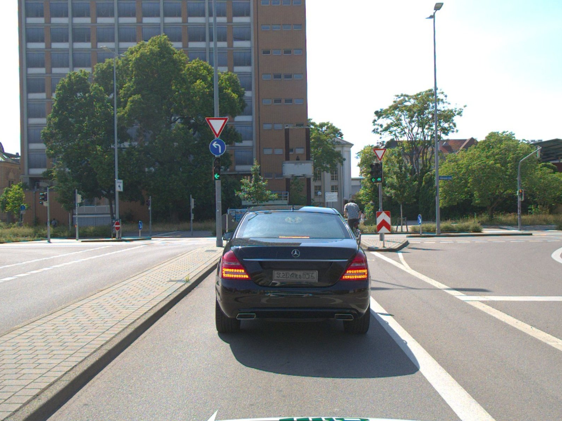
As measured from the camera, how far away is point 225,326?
592 centimetres

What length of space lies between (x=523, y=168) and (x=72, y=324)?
154 ft

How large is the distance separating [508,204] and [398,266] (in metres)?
49.1

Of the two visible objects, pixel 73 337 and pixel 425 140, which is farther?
pixel 425 140

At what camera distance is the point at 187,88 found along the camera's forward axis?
59.7m

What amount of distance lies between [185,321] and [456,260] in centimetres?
1113

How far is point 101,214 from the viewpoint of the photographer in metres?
73.9

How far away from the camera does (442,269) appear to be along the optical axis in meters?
14.3

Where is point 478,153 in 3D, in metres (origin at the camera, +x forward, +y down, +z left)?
(50.04, -4.83, -17.60)

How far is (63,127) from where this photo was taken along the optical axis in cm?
5786

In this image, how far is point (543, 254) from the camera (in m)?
18.1

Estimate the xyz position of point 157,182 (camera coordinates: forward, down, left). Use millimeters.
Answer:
(57543, -2688, 12424)

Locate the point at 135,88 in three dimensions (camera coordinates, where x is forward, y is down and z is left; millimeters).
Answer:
(58813, -12040, 15055)

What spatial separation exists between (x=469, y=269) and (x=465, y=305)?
18.3 feet

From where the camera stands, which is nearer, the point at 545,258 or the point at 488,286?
the point at 488,286

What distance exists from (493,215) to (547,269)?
1615 inches

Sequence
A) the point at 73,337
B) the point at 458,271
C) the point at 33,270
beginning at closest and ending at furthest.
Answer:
the point at 73,337, the point at 458,271, the point at 33,270

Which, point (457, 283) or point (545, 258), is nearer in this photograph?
point (457, 283)

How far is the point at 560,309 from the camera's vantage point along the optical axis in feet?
28.2

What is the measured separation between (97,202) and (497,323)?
71437 millimetres

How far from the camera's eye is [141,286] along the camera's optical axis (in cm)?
1017

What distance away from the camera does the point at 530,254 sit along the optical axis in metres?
18.2

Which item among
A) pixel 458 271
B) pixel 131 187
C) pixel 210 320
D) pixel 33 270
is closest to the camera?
pixel 210 320
